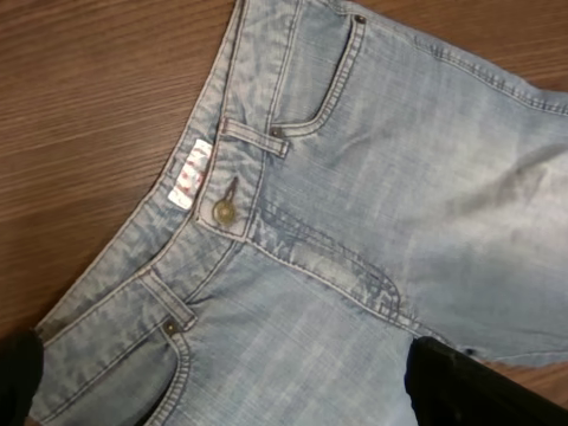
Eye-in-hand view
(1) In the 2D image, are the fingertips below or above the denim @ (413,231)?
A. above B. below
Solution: B
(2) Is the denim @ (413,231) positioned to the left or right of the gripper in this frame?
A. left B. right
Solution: B
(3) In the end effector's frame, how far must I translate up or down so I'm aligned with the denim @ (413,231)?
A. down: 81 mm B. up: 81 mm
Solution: A
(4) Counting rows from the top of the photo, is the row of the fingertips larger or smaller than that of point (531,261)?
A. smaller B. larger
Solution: B
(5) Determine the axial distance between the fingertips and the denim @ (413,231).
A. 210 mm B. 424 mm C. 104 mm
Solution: A
